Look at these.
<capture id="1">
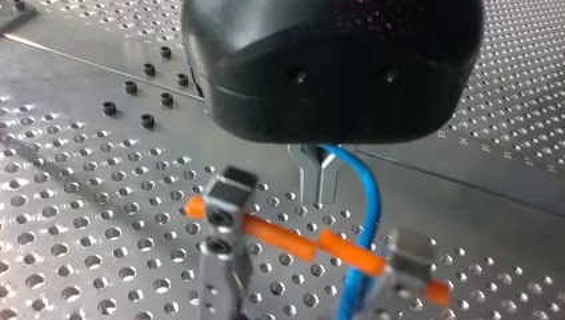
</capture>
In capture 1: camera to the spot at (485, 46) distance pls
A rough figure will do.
50 cm
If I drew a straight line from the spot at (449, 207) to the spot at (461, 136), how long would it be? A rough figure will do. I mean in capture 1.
9 cm
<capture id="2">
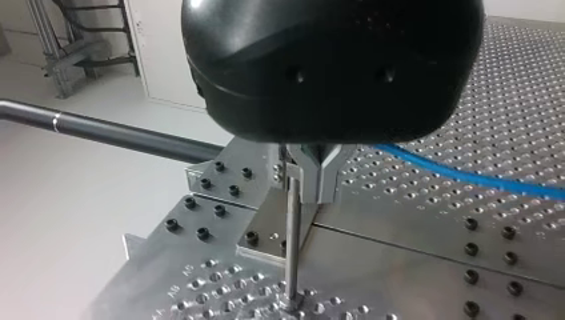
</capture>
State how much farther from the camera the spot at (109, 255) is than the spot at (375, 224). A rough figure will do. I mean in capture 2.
88 cm
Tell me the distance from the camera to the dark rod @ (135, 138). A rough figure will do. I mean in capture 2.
51 cm
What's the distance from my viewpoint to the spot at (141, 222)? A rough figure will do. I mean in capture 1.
25 cm
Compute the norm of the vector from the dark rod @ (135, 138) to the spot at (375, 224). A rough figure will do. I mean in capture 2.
32 cm
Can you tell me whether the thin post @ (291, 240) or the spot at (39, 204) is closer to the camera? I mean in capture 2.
the thin post @ (291, 240)
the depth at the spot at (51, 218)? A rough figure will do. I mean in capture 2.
135 cm
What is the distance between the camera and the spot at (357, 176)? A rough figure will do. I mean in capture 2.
41 cm
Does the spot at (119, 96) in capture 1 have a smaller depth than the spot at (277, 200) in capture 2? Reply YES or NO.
YES
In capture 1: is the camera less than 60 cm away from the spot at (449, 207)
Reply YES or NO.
YES
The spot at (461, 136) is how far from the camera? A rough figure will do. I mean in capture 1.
37 cm
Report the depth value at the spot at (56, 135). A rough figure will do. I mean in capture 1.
28 cm
